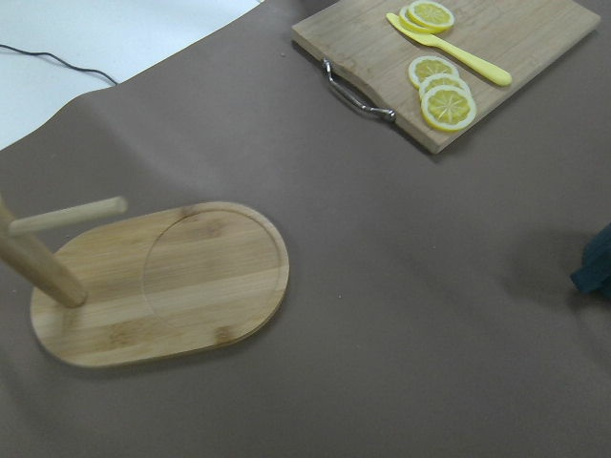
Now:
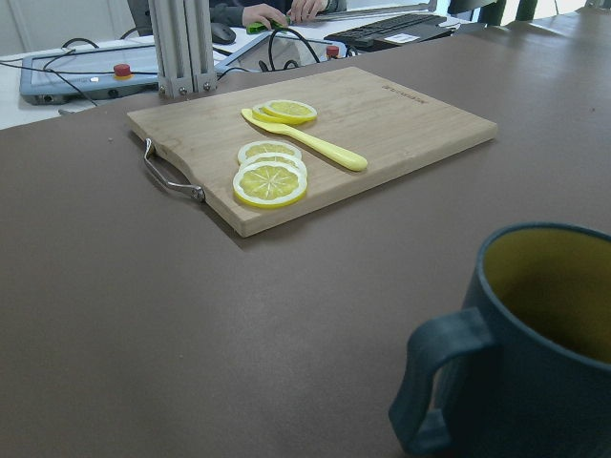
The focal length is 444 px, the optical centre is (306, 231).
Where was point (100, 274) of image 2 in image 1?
[354, 191]
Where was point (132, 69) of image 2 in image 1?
out of view
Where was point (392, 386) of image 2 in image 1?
[557, 254]
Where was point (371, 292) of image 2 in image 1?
[531, 191]
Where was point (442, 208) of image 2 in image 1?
[564, 113]
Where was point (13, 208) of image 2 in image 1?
[257, 138]
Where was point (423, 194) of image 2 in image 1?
[548, 99]
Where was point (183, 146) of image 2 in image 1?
[360, 67]
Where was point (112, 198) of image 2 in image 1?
[323, 123]
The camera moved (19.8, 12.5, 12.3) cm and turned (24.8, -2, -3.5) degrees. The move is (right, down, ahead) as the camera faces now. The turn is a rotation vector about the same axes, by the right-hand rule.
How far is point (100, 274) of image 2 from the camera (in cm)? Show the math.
Match in image 1: (354, 191)
Lens distortion: small
With the camera's turn undone = (354, 191) rotated by (-24.8, 2, 3.5) degrees = (370, 394)
Parallax in x = 370 - 100 = 270 px
Pixels from centre = 370 - 306 = 64 px
Depth = (focal length * move right - pixels from centre * move ahead) / parallax = (444 * 19.8 - 64 * 12.3) / 270 = (8791.2 - 787.2) / 270 = 8004 / 270 = 29.6 cm
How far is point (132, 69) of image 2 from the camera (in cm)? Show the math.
Match in image 1: out of view, so can't triangulate
Estimated depth ~ 85.2 cm
